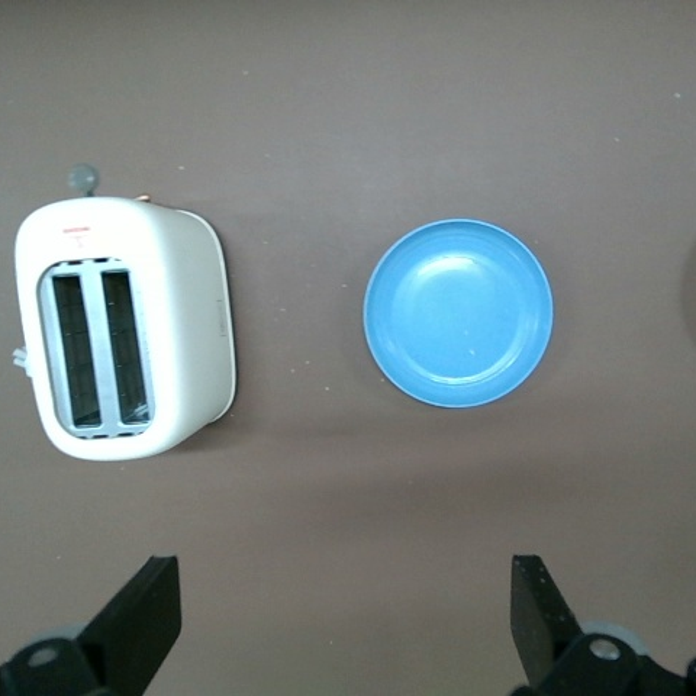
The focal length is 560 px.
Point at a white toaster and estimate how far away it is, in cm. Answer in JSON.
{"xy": [128, 358], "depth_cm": 49.0}
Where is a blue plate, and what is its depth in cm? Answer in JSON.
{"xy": [457, 312], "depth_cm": 60.9}
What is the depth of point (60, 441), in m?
0.467
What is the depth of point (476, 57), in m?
0.581
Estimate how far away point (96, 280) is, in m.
0.460
